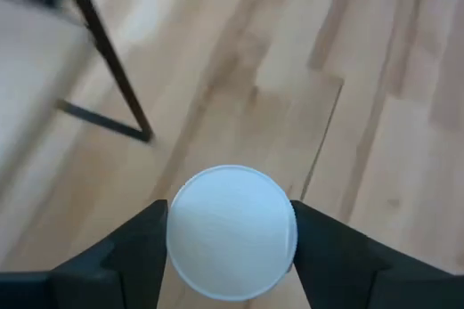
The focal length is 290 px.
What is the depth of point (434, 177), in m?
0.26
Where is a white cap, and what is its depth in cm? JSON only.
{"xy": [232, 232], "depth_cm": 9.4}
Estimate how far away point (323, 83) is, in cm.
30.1
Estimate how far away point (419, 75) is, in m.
0.30
